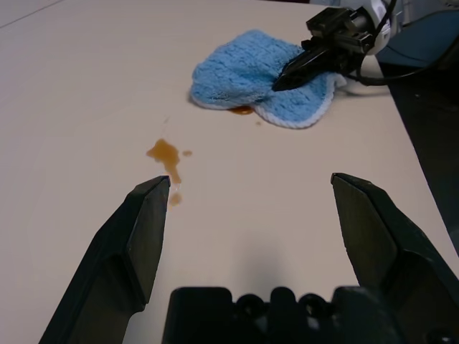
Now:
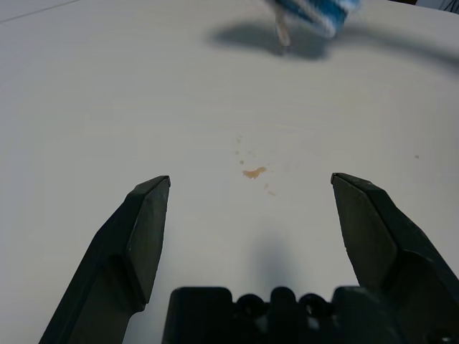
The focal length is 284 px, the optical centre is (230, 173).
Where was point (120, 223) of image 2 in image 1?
on the gripper
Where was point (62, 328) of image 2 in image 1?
on the gripper
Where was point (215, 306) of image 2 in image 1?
on the gripper
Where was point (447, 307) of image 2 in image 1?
on the gripper
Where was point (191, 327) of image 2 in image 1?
on the gripper
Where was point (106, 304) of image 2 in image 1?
on the gripper
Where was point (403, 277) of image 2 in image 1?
on the gripper
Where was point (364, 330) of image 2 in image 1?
on the gripper
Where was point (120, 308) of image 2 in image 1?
on the gripper
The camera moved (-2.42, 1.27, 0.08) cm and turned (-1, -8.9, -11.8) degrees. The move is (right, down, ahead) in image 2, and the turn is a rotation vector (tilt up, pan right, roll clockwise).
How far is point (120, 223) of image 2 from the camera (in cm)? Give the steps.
Match in image 1: it moves with the camera, so can't triangulate
Depth by eye ≈ 8.7 cm
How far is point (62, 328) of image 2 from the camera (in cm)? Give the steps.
Match in image 1: it moves with the camera, so can't triangulate
Depth by eye ≈ 6.0 cm
